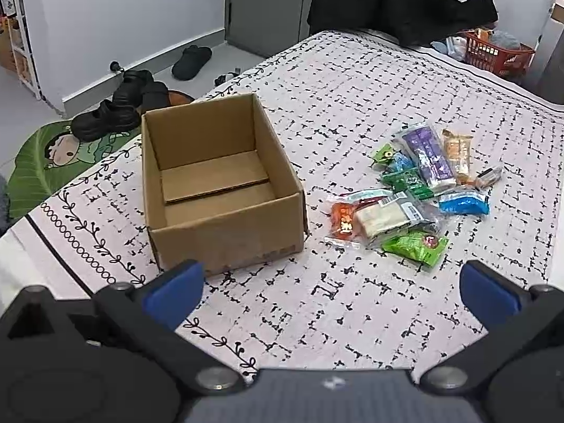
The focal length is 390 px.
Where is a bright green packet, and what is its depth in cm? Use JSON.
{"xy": [420, 246], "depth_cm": 42.2}
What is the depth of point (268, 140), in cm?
45.8
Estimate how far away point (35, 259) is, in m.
0.357
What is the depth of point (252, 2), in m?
1.668
